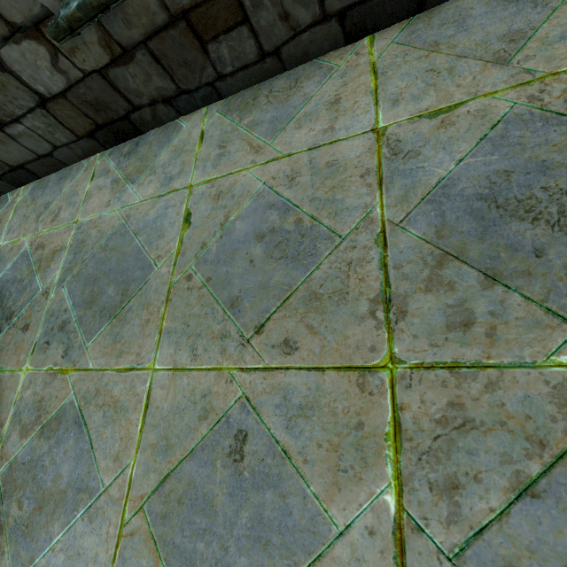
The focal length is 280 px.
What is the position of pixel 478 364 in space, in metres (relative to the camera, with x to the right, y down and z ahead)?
(0.69, 0.28, 1.00)

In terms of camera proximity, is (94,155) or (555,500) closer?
(555,500)

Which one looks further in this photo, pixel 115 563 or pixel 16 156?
pixel 16 156

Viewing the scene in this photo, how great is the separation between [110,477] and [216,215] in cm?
152

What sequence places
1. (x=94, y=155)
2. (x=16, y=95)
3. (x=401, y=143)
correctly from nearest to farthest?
(x=401, y=143) < (x=16, y=95) < (x=94, y=155)

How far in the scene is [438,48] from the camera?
1.50 metres

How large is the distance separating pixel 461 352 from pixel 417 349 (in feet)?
0.47

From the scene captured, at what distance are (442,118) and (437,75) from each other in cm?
29

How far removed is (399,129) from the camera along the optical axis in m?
1.44

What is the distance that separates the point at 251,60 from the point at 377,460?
2.34 m

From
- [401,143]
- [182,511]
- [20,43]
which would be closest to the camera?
[182,511]

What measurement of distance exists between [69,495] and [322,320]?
1648 mm

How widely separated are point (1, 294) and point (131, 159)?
1.67 meters

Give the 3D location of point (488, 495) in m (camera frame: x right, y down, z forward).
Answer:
(0.64, 0.66, 0.88)

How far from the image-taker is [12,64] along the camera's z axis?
191 cm

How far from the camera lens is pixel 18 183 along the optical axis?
3.05 m

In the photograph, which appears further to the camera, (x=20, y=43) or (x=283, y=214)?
(x=20, y=43)

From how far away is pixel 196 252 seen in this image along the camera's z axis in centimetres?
172

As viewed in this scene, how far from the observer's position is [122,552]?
1.29 meters

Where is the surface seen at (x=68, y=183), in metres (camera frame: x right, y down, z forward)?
(-2.03, -0.94, 2.68)

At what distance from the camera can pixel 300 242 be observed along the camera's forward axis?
145 centimetres

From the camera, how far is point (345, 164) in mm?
1498

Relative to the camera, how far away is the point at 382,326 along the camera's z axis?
1.16 metres
